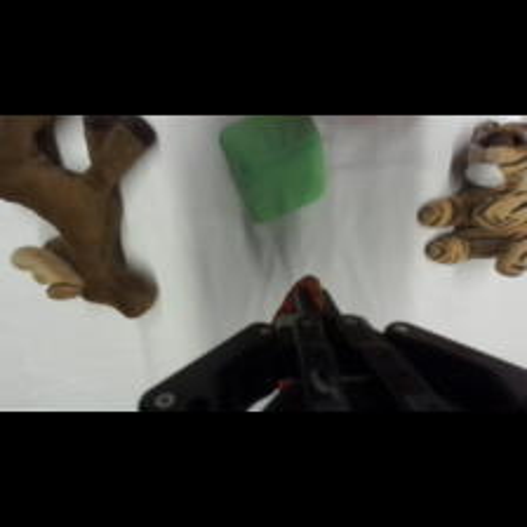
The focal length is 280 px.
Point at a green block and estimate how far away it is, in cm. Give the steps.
Position in the image: (276, 161)
Edge pixels: (238, 179), (320, 143)
Apparent size = √((320 − 238)² + (179 − 143)²) = 90 px
Physical size ≈ 7.7 cm
Depth = focal length × physical size ÷ apparent size = 280 × 7.7 ÷ 90 = 24.0 cm
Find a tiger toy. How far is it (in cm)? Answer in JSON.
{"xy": [490, 217], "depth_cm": 24.6}
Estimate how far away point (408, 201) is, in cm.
30.1
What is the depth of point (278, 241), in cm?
30.7
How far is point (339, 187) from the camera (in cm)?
29.4
